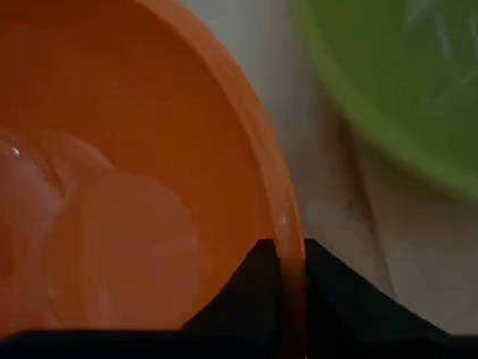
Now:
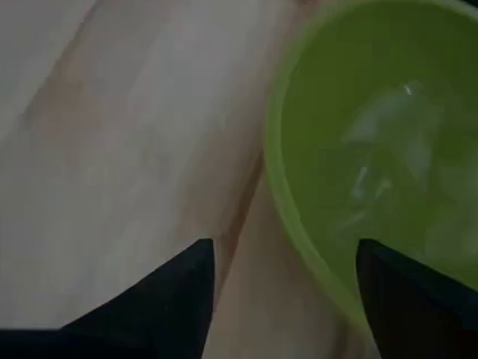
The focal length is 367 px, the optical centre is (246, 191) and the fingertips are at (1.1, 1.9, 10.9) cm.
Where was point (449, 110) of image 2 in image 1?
out of view
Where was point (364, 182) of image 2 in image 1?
[450, 38]
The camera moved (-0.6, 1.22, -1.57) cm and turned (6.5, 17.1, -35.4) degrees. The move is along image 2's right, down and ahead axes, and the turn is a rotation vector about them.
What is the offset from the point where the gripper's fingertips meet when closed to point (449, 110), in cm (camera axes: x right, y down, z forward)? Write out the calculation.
Match in image 1: out of view, so can't triangulate
Depth ~ 22.7 cm
Right of the camera ~ 12.7 cm
Down from the camera ~ -5.1 cm
From the fingertips = (right, down, depth) - fingertips = (12.7, -5.1, 22.7) - (1.1, 1.9, 10.9) = (11.6, -7.0, 11.8) cm
Would closing now pinch that exact spot? no
